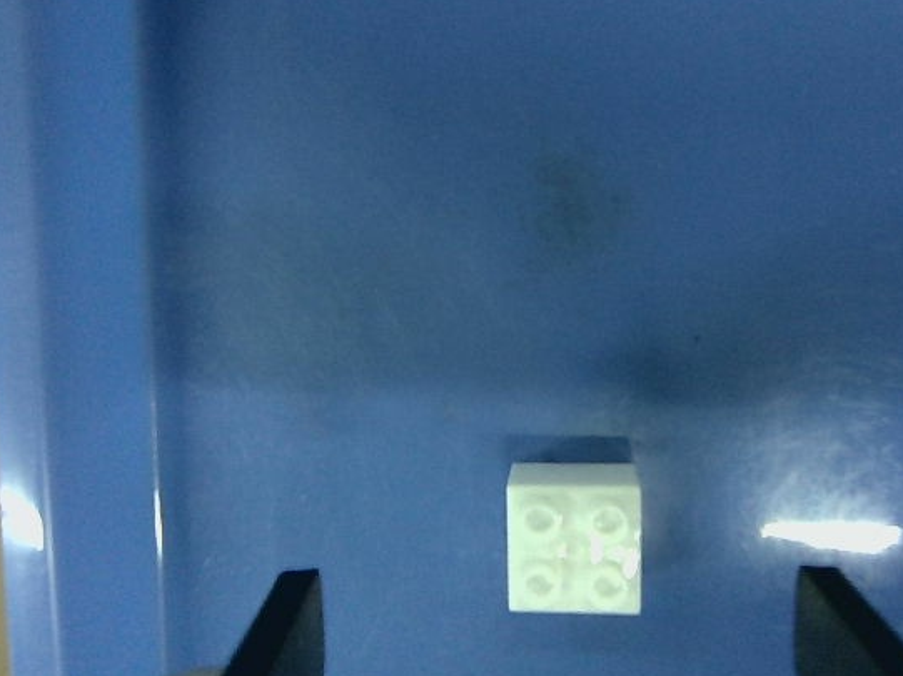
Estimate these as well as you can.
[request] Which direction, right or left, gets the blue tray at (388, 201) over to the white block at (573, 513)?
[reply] right
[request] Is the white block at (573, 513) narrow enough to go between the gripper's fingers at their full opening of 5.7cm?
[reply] yes
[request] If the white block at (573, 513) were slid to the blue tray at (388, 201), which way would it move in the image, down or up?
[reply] up
